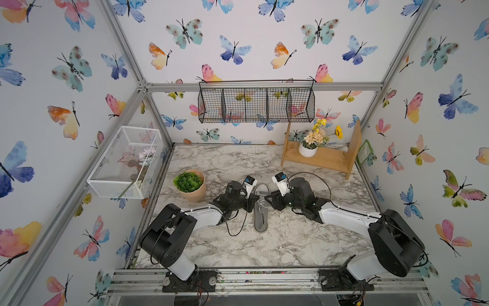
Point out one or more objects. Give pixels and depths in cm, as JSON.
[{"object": "grey canvas sneaker", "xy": [260, 213], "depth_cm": 89.2}, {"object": "green plant in terracotta pot", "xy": [191, 183], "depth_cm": 90.5}, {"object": "flowers in white pot", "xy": [317, 137], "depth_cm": 92.4}, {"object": "wooden shelf rack", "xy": [342, 158], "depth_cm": 106.5}, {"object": "aluminium front rail", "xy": [121, 282], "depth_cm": 76.3}]
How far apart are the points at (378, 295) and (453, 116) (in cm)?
68.9
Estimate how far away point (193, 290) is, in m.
0.727
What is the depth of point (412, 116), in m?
0.802
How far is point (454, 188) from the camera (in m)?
0.630
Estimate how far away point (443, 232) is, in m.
0.671
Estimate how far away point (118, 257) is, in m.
0.820
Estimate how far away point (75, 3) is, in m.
0.621
